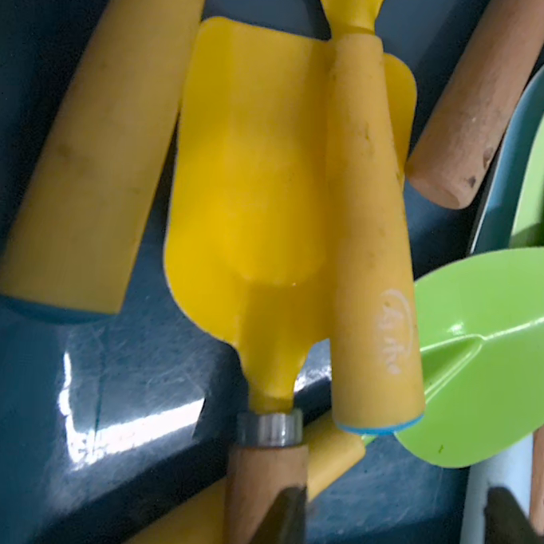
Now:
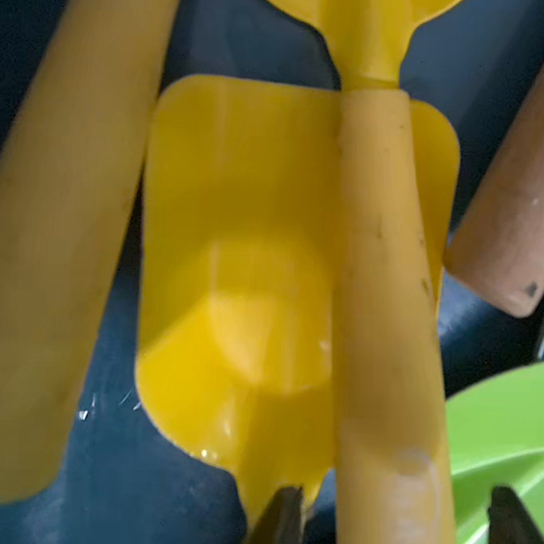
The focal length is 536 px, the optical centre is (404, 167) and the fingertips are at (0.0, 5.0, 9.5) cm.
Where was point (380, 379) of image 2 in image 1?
[370, 237]
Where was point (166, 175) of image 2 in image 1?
[197, 92]
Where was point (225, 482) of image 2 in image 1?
[228, 354]
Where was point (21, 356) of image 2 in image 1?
[111, 197]
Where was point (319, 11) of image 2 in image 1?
out of view
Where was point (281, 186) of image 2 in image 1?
[283, 111]
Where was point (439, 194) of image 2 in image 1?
[401, 121]
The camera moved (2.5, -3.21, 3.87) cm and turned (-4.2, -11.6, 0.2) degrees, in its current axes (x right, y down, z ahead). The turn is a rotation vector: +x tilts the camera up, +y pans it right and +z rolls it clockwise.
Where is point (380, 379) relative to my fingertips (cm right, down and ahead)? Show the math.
Same point in image 1: (370, 237)
Lens distortion: small
Corrected for the turn = (370, 237) rotated by (4.2, 11.6, -0.2) degrees = (479, 198)
Disparity in y = 198 − 379 = -181 px
Pixels from centre = 198 − 167 = 31 px
Depth = (focal length × move down − pixels from centre × move ahead) / disparity = (536 × (-3.21) − 31 × 3.87) / (-181) = (-1720.56 − 119.97) / (-181) = -1840.53 / (-181) = 10.2 cm
Right of the camera ≈ -0.4 cm
Down from the camera ≈ 3.8 cm
From the fingertips = (right, down, depth) − fingertips = (-0.4, 3.8, 10.2) − (0.0, 5.0, 9.5) = (-0.4, -1.2, 0.7) cm
Between the fingers? maybe
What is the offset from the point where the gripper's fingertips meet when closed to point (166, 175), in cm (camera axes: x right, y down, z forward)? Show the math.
Same point in image 1: (197, 92)
Lens distortion: small
Corrected for the turn = (197, 92) rotated by (4.2, 11.6, -0.2) degrees = (312, 57)
Disparity in x = 312 − 166 = 146 px
Pixels from centre = 312 − 404 = -92 px
Depth = (focal length × move right − pixels from centre × move ahead) / disparity = (536 × 2.5 − (-92) × 3.87) / 146 = (1340 − (-356.04)) / 146 = 1696.04 / 146 = 11.6 cm
Right of the camera = (x − centre x) × depth / focal length = (166 − 404) × 11.6 / 536 = -5.2 cm
Down from the camera = (y − centre y) × depth / focal length = (175 − 167) × 11.6 / 536 = 0.2 cm
From the fingertips = (right, down, depth) − fingertips = (-5.2, 0.2, 11.6) − (0.0, 5.0, 9.5) = (-5.2, -4.8, 2.1) cm
Between the fingers? no
